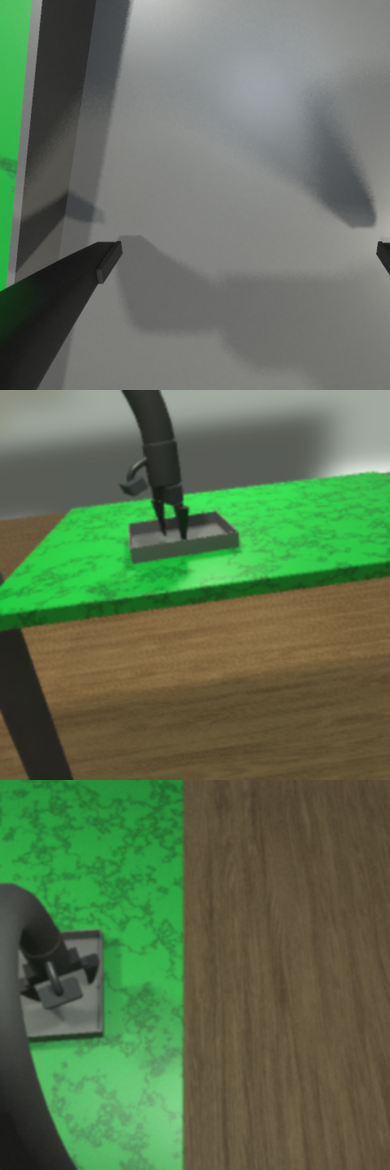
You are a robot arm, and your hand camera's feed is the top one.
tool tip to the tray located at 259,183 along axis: 1 cm
